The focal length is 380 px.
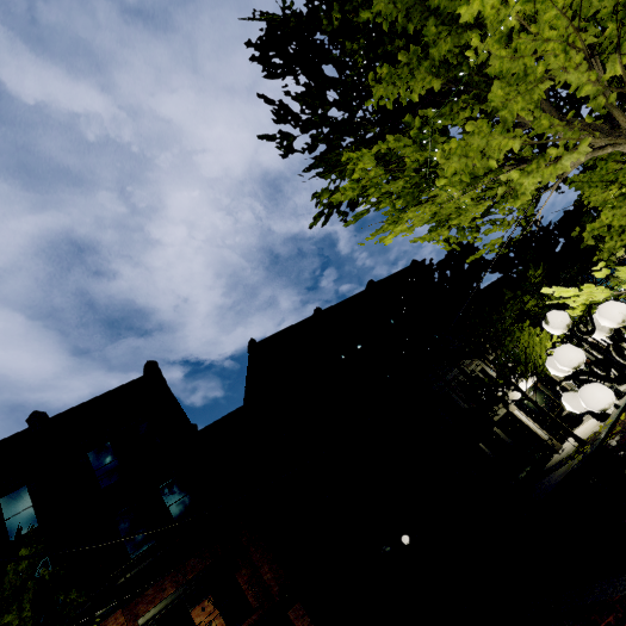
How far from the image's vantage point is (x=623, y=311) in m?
3.50

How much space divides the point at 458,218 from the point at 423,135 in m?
1.92

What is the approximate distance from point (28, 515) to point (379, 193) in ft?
57.6

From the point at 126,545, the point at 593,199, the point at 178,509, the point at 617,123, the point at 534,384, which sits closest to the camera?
the point at 617,123

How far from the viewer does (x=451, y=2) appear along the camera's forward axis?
4.22 meters

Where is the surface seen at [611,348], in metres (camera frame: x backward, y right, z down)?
(-3.74, 2.80, 0.32)

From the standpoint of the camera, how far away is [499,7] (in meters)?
3.74

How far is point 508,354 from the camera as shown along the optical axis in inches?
681

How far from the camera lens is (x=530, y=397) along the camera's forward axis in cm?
1883

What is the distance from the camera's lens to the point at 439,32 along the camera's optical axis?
14.4ft

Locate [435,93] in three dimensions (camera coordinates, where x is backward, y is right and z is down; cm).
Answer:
(-586, 188, -340)

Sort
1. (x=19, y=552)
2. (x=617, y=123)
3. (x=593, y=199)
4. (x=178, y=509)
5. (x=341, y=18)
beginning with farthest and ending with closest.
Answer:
(x=178, y=509) → (x=19, y=552) → (x=593, y=199) → (x=341, y=18) → (x=617, y=123)

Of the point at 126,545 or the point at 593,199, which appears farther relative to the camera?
the point at 126,545

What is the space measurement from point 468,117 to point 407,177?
0.93m

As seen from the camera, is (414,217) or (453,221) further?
(453,221)

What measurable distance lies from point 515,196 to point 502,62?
1.39 metres

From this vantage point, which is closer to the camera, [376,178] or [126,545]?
[376,178]

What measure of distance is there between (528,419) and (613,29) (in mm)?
22147

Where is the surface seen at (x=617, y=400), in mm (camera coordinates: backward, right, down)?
(-19910, 15101, 4271)

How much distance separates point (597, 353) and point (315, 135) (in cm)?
523

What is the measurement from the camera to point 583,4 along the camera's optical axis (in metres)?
3.71

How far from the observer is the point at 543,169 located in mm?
4332

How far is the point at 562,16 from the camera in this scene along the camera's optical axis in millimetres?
3757
